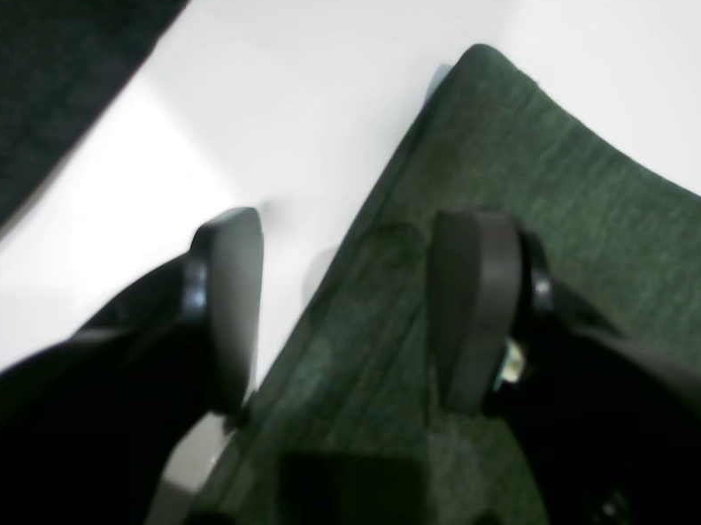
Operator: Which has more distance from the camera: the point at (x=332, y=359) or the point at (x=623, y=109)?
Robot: point at (x=623, y=109)
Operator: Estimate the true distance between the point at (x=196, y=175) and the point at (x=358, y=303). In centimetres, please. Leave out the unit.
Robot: 5.2
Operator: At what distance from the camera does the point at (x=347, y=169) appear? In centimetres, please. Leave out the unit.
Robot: 12.9
